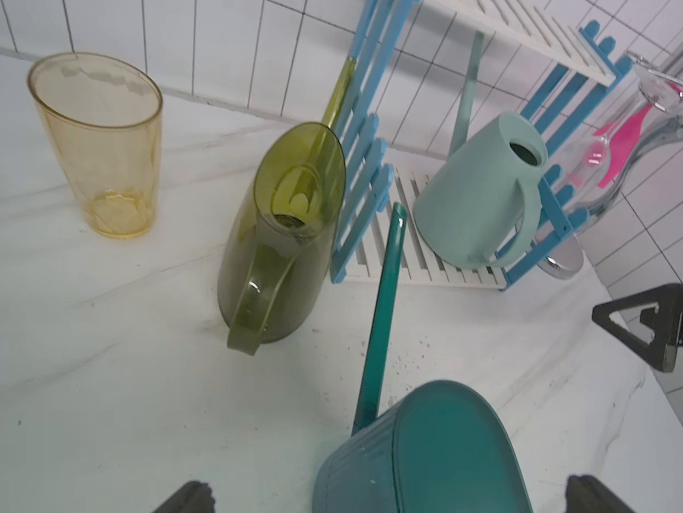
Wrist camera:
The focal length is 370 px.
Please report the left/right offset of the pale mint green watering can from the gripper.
0.137 metres right

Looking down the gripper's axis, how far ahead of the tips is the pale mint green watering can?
roughly 0.389 metres

